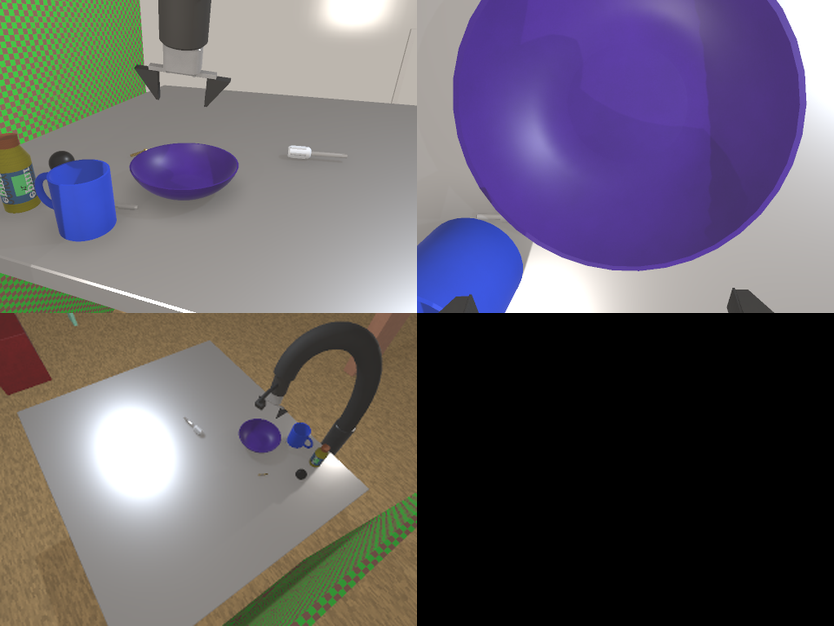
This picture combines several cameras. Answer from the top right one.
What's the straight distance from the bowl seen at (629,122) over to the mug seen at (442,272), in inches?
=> 5.4 in
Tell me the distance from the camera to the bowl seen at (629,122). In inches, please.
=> 9.1 in
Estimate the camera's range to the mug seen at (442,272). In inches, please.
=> 8.2 in
